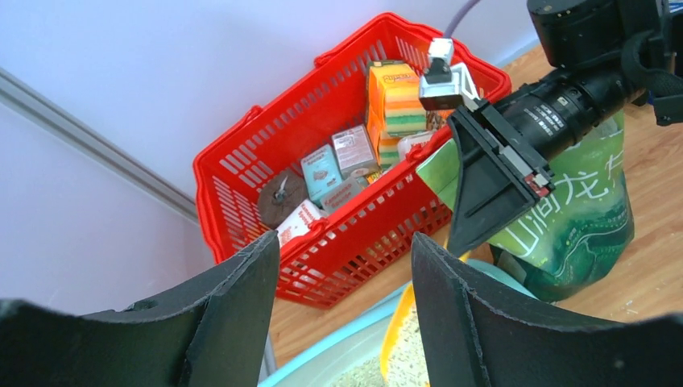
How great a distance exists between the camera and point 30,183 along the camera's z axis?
17.91 inches

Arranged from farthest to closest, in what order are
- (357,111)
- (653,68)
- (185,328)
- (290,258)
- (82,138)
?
1. (357,111)
2. (82,138)
3. (290,258)
4. (653,68)
5. (185,328)

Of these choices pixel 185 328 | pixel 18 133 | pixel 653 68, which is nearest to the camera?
pixel 185 328

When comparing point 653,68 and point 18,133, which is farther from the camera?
point 18,133

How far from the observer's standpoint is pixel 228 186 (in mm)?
657

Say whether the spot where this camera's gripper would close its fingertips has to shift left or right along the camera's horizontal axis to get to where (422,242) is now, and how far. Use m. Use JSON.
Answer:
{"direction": "right", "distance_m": 0.029}

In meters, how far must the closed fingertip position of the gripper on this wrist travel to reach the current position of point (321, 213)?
0.434

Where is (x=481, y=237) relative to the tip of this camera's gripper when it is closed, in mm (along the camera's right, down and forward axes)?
(109, 15, 132)

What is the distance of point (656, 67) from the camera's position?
0.234 metres

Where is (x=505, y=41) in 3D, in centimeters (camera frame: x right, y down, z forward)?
(33.8, -33.3, 74.1)

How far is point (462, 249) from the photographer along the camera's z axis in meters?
0.288

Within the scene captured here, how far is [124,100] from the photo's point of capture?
22.30 inches

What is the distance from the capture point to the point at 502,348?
6.2cm

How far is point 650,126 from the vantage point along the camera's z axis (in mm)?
555

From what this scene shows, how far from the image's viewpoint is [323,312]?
63.6cm

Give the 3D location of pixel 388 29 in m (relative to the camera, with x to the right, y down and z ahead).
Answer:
(0.073, -0.299, 0.619)

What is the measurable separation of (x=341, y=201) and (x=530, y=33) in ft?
1.876

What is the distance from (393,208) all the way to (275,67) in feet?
1.104

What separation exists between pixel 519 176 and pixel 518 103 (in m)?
0.070

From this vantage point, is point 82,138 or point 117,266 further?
point 82,138

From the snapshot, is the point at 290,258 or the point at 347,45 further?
the point at 347,45

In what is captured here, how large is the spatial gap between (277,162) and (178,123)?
0.191m

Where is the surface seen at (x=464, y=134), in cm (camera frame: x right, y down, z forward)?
(9.8, -5.3, 29.3)

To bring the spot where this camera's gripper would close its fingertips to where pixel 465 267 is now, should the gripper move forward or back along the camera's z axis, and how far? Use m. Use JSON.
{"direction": "back", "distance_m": 0.047}

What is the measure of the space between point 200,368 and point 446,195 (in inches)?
12.91

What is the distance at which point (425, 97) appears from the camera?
0.323 metres

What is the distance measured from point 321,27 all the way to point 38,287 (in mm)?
542
